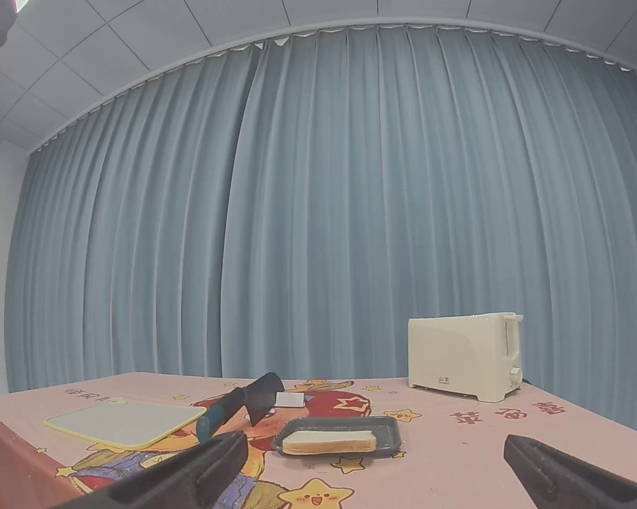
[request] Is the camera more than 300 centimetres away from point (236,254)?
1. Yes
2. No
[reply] 2. No
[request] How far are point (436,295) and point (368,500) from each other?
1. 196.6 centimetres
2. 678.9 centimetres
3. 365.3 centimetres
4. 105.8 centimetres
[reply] 4. 105.8 centimetres
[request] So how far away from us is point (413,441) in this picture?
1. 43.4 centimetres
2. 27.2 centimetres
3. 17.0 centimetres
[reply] 2. 27.2 centimetres
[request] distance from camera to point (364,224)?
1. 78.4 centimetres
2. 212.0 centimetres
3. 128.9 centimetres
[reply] 3. 128.9 centimetres
